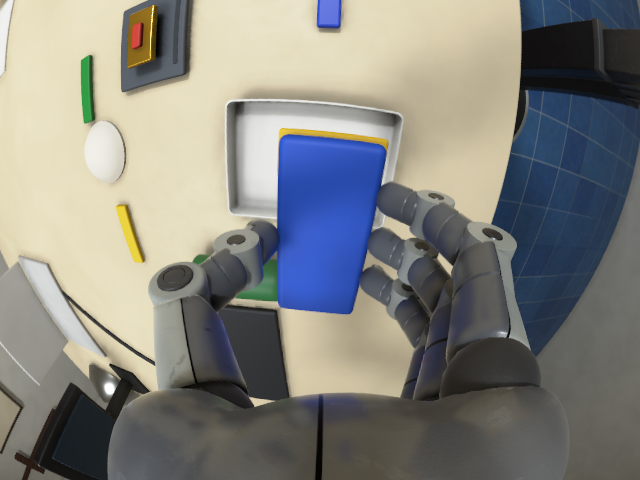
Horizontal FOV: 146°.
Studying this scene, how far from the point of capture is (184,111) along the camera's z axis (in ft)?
0.968

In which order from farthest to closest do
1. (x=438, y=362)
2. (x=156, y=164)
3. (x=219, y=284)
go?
(x=156, y=164) → (x=219, y=284) → (x=438, y=362)

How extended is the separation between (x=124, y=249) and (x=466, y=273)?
590 millimetres

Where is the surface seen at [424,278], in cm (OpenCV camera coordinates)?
(5.3, 1.9, 11.8)

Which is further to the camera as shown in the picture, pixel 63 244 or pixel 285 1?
pixel 63 244

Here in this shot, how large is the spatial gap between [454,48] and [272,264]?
41.7cm

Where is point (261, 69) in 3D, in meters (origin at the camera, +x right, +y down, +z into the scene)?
(-0.076, -0.223, 0.269)

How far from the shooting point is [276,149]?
32.3 cm

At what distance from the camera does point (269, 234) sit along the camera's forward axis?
0.146 metres

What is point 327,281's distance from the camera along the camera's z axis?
172 mm

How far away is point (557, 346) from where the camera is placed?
1.897 meters

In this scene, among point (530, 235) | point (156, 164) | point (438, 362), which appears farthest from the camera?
point (530, 235)

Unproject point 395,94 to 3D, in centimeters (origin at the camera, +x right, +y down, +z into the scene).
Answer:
(9.9, -19.1, 28.0)

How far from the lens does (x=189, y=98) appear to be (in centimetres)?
28.6

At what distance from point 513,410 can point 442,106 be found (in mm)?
359

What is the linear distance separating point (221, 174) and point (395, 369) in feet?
2.020

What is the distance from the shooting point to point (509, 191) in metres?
1.212

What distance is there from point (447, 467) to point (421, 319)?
0.117 m

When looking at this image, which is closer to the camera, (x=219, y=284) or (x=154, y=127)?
(x=219, y=284)

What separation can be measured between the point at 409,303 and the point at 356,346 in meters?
0.448

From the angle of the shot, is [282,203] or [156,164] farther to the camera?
[156,164]

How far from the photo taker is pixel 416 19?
22.1 centimetres

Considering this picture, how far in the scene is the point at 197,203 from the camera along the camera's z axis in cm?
37.0
